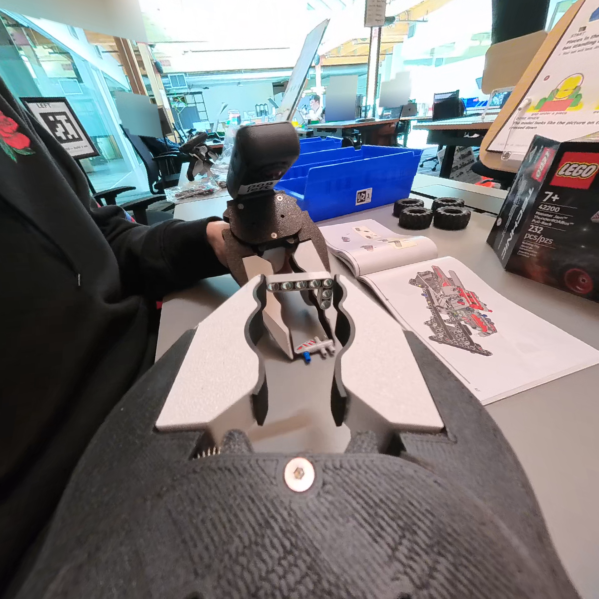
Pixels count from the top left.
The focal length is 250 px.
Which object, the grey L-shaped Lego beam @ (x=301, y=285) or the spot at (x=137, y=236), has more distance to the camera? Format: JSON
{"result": "spot at (x=137, y=236)"}
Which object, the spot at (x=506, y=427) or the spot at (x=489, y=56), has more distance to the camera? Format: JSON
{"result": "spot at (x=489, y=56)"}
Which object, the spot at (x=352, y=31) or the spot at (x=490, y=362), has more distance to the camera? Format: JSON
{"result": "spot at (x=352, y=31)"}
